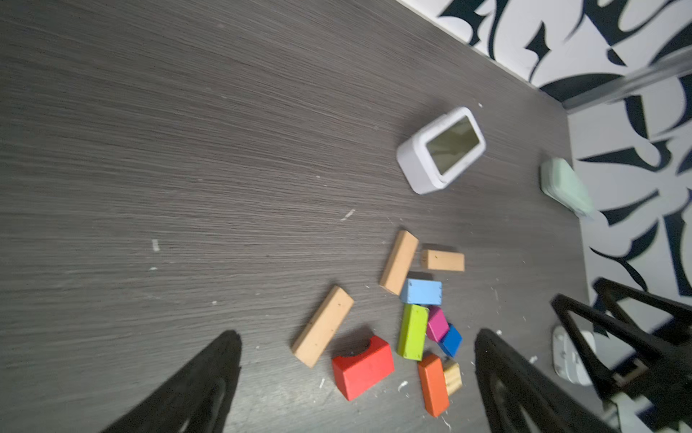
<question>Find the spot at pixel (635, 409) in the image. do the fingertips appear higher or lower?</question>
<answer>Higher</answer>
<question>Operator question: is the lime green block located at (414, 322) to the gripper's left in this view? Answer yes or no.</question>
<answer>No</answer>
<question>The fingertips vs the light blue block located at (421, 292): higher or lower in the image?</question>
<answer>Lower</answer>
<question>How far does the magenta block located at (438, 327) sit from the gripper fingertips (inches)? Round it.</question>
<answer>11 inches</answer>
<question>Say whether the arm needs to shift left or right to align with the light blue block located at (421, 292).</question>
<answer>Right</answer>
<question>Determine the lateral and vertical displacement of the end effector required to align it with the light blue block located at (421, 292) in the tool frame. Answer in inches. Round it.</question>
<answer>Right 4 inches, then down 6 inches</answer>
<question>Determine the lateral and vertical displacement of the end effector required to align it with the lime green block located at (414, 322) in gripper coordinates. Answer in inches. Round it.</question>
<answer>Right 3 inches, then down 7 inches</answer>
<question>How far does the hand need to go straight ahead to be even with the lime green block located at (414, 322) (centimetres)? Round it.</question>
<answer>15 centimetres</answer>
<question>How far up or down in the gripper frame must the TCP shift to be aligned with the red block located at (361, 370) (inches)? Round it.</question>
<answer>Down 6 inches</answer>
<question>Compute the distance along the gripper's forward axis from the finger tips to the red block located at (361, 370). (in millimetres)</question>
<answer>90 millimetres</answer>
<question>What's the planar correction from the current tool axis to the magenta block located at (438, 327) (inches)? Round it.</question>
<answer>Right 5 inches, then down 8 inches</answer>
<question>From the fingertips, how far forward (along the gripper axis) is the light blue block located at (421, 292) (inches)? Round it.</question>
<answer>7 inches</answer>
